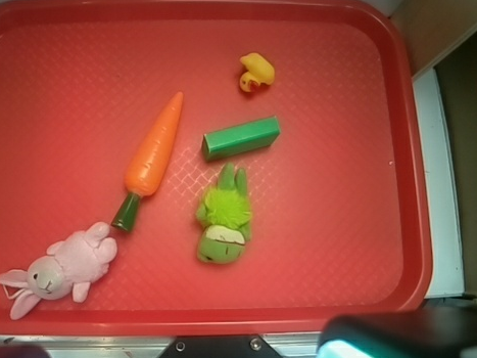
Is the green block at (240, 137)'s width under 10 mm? No
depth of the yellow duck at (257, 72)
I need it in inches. About 11.6 in.
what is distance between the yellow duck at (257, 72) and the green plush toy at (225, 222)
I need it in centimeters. Somewhere around 13.9 cm.
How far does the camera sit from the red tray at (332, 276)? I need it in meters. It's 0.299 m away.
